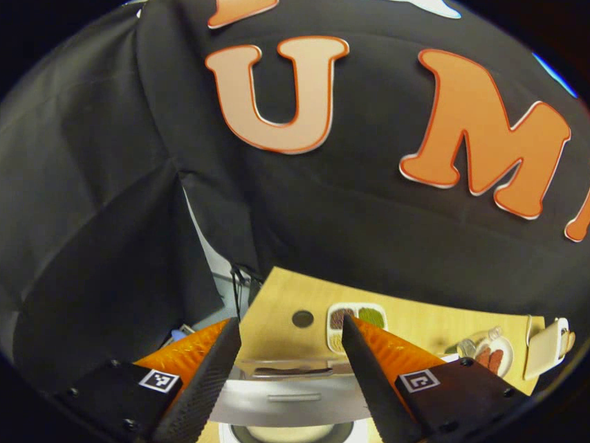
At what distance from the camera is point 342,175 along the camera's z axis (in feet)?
1.449

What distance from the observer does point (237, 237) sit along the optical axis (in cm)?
86.0

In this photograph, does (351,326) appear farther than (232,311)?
No

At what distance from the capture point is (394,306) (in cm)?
53.0

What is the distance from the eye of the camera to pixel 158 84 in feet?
1.391

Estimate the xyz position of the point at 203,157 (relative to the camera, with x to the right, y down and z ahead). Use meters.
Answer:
(-0.276, -0.225, 0.609)

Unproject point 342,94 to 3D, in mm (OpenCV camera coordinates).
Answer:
(85, -255, 325)

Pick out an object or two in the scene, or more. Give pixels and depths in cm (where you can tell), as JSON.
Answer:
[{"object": "small divided dish", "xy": [373, 315], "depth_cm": 50.3}, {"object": "white toaster", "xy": [546, 347]}, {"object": "wooden table", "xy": [433, 324], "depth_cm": 46.2}, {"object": "rice cooker", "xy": [292, 423]}]

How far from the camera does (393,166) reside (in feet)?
1.223

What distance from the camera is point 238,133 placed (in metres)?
0.486

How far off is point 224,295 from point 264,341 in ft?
2.962

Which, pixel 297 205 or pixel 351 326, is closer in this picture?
pixel 351 326

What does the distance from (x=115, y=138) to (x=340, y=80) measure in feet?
1.831

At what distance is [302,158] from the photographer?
460mm

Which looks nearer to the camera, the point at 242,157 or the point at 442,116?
the point at 442,116

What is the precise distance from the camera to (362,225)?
49.6cm

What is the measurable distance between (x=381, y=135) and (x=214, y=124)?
0.425m

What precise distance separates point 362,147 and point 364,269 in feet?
1.247
